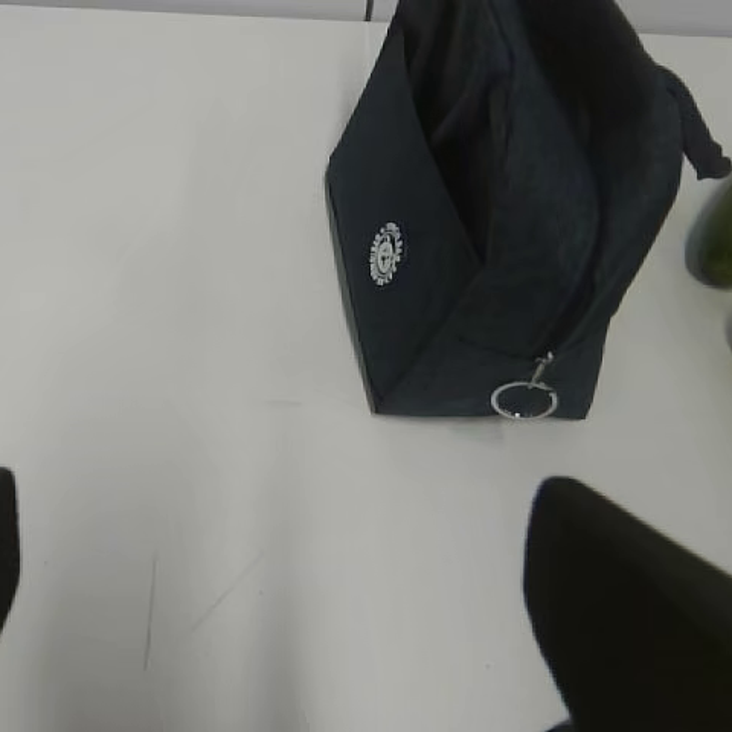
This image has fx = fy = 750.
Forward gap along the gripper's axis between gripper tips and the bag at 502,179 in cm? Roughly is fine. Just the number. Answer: 21
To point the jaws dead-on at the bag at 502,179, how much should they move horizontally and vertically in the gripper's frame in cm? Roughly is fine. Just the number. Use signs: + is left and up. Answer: (-9, 2)
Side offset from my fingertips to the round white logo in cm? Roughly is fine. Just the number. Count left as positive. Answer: -6
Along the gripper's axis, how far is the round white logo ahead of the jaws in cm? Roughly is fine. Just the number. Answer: 30
